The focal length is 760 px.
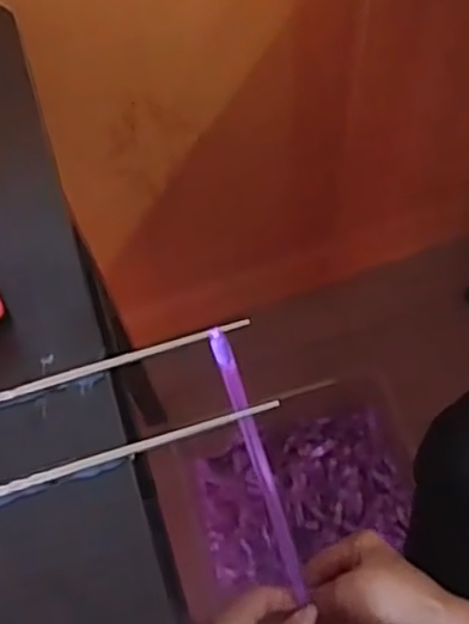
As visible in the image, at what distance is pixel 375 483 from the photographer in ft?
3.50

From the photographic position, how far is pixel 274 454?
1.07m

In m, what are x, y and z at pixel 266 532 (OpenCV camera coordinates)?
(0.041, 0.286, 0.993)

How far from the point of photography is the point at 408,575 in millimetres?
533

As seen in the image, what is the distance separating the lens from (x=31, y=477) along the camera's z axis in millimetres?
377

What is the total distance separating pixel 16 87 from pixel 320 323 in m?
0.81

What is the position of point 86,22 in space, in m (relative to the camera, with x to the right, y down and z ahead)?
(-0.122, -0.240, 0.626)

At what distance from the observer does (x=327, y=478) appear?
101.8 centimetres

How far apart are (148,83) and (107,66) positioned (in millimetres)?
54

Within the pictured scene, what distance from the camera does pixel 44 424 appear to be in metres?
0.39

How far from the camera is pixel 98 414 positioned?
0.39 metres

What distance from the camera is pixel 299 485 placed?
3.289 feet

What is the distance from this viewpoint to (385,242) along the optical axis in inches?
46.60

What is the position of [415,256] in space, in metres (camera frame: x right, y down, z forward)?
(0.281, -0.086, 1.190)
